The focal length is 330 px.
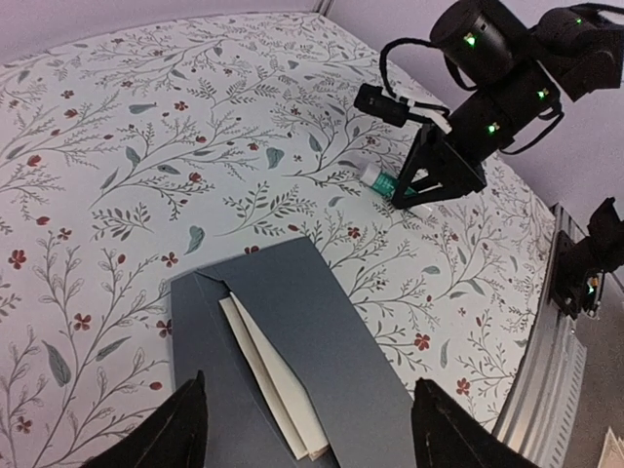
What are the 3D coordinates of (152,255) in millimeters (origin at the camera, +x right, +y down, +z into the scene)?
(-120, 20, 237)

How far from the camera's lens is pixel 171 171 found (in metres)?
0.29

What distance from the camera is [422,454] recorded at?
0.08 meters

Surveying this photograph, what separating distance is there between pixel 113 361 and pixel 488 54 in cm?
35.3

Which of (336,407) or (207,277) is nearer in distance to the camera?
(336,407)

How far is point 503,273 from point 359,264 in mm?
218

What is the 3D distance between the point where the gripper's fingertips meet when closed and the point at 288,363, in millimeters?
128

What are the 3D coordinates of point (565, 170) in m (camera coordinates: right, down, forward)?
(0.540, -0.125, 0.548)

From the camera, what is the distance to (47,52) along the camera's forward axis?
319 mm

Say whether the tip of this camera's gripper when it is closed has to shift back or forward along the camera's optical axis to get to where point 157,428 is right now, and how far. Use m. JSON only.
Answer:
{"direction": "back", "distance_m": 0.030}

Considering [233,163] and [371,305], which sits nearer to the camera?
[371,305]

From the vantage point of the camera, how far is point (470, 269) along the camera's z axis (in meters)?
0.36

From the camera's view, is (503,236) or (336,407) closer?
(336,407)

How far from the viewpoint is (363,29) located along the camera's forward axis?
0.70 metres

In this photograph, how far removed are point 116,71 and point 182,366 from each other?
0.36 meters

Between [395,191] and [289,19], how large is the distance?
1.576 ft

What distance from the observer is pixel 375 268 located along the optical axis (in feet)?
1.00

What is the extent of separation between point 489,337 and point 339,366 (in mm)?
188

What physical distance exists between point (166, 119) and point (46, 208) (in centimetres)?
15.8

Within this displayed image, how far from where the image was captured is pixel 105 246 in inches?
8.87

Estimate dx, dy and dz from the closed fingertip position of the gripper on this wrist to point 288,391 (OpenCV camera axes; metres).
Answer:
(-0.014, 0.056, 0.109)

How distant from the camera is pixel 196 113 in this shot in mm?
340

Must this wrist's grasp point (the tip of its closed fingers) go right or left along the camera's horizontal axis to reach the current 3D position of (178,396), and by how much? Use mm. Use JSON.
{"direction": "left", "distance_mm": 36}

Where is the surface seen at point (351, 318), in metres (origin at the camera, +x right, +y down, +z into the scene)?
(0.035, 0.072, 0.263)

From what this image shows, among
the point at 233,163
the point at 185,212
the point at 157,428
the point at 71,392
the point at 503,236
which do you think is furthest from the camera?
the point at 503,236

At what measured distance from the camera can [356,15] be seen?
687 mm

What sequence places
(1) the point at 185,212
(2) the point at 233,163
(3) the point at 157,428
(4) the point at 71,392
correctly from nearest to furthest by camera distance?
(3) the point at 157,428 → (4) the point at 71,392 → (1) the point at 185,212 → (2) the point at 233,163
